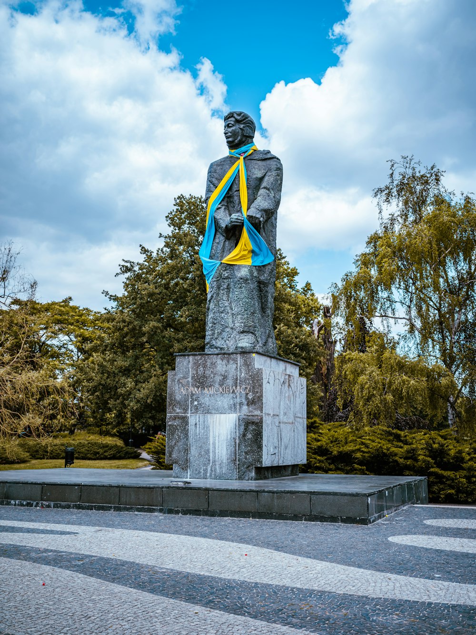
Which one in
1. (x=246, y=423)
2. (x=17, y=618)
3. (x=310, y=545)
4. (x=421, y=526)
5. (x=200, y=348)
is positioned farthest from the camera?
(x=200, y=348)

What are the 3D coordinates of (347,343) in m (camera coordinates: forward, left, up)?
(18.38, -3.37, -0.81)

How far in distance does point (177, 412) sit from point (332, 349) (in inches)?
854

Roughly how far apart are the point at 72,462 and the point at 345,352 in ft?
35.0

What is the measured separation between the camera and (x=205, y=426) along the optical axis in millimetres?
8906

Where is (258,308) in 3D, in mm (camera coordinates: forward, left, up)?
(9836, -332, 145)

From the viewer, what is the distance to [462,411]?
14.8 meters

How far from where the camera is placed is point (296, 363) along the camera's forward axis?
10570 mm

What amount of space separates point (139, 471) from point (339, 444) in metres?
4.27

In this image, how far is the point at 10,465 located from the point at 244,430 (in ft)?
60.7

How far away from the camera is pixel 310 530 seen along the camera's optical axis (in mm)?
6125

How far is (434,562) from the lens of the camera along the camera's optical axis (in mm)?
4664

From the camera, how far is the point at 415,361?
14992mm

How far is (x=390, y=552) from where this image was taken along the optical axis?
16.4 feet

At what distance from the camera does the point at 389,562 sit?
462 cm

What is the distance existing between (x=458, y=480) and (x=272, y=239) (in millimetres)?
5681

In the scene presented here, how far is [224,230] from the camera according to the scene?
33.4 ft

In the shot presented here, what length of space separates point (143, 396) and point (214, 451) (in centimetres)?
1613

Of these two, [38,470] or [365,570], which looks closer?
[365,570]

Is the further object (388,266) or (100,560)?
(388,266)

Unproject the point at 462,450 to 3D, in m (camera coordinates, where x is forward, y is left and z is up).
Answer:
(11.59, -4.36, -2.57)

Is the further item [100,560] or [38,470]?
[38,470]

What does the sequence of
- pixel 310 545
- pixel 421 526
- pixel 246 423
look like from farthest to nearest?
pixel 246 423 > pixel 421 526 > pixel 310 545
